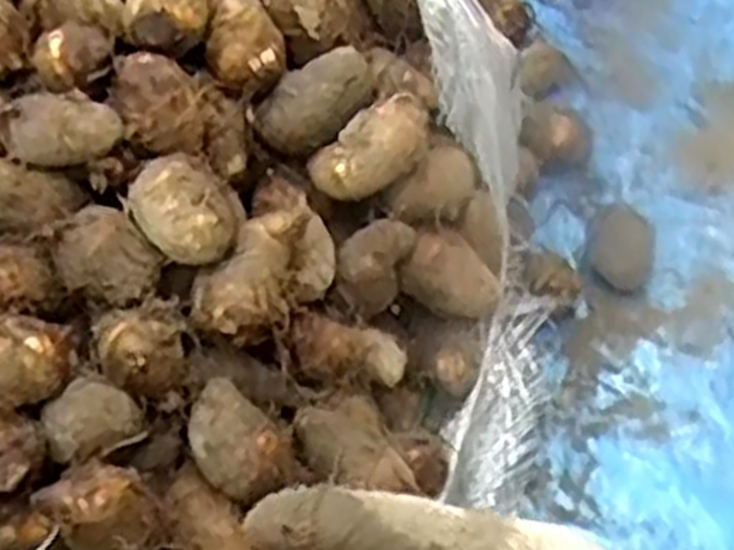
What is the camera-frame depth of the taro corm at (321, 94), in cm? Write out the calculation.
Edges: (270, 146), (362, 54)
Real size across the view ~ 6.1 cm
Size in pixels = sqrt((362 - 270)**2 + (146 - 54)**2) = 130 px
Focal length ~ 1050 px
Distance from the camera = focal length * real size / size in pixels = 1050 * 6.1 / 130 = 49.3 cm
